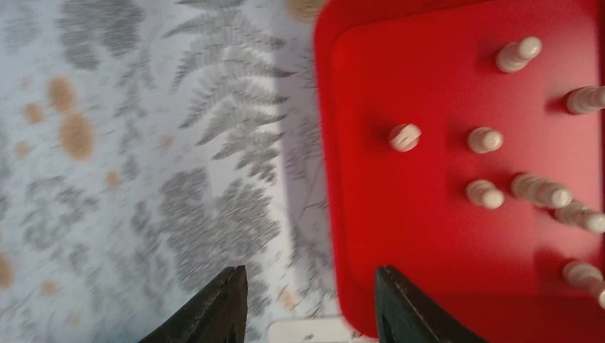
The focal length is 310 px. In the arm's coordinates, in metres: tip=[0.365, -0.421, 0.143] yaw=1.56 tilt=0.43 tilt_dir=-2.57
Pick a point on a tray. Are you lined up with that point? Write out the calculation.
Tray: pixel (371, 215)
Going straight down, the gripper lands at: (354, 205)
Offset right in the picture ≈ 0.012 m
Offset up in the picture ≈ -0.007 m
Picture right, in the arm's axes = (cos(yaw), sin(yaw)) = (cos(1.56), sin(1.56)) = (0.011, 1.000)
Picture up, in the arm's axes = (-sin(yaw), cos(yaw)) = (-1.000, 0.011)
Move = offset right * picture right + offset up * picture up = 0.012 * (0.011, 1.000) + (-0.007) * (-1.000, 0.011) = (0.007, 0.012) m
New position = tip + move = (0.365, -0.421) + (0.007, 0.012) = (0.372, -0.409) m
Length of the move = sqrt(0.007^2 + 0.012^2) = 0.014 m
Lined up (within 0.02 m)? 0.014 < 0.02, so yes
